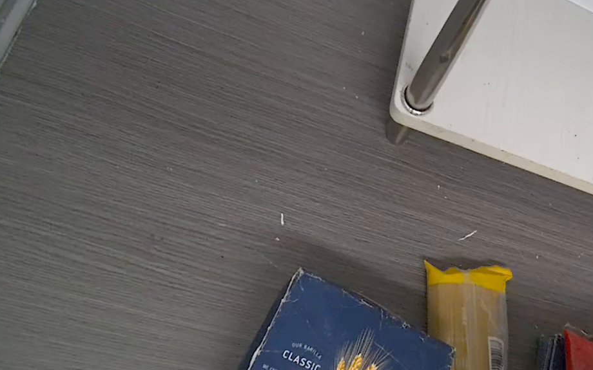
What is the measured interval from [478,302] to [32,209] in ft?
1.224

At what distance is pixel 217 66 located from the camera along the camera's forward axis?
1.488 ft

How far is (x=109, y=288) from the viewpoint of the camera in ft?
1.227

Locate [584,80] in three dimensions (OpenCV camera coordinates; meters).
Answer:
(0.306, -0.107, 0.423)

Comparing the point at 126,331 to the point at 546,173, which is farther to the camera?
the point at 546,173

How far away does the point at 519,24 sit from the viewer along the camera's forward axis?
0.434 m

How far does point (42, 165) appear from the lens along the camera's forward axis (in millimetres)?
405

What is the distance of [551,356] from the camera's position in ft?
1.151

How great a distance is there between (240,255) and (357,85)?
20.4 centimetres

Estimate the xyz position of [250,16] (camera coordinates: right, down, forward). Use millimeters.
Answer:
(-38, -153, 477)

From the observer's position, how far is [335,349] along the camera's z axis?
0.972ft

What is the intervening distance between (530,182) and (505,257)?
3.65 inches

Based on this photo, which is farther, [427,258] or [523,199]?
[523,199]

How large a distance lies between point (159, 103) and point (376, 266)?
0.236 meters

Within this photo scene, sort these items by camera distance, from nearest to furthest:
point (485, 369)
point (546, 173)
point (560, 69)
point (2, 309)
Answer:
1. point (485, 369)
2. point (2, 309)
3. point (546, 173)
4. point (560, 69)

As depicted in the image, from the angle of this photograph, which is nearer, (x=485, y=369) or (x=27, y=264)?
(x=485, y=369)

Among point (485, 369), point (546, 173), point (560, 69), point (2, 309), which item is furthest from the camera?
point (560, 69)

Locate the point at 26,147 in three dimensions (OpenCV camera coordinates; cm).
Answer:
(-20.6, -2.3, 40.9)

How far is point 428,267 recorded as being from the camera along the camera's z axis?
0.393 meters

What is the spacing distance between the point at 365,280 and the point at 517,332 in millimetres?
165

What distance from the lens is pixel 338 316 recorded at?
0.306 meters

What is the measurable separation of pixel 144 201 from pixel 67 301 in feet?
0.298

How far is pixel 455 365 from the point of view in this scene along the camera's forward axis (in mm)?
342
